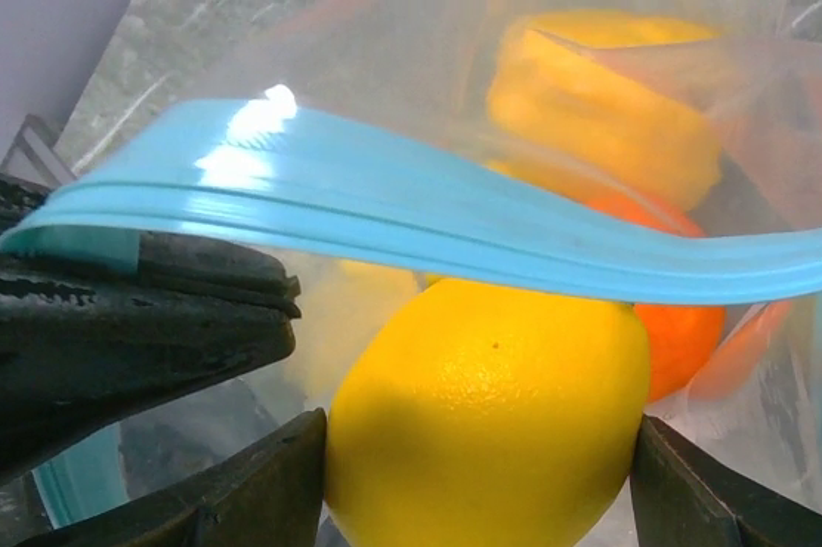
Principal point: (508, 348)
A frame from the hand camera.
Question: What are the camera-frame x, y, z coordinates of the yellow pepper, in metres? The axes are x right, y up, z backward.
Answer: 0.023, 0.085, -0.225

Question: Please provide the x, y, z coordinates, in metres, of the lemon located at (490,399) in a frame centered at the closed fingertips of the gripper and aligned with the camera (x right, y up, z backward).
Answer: 0.002, 0.009, 0.031

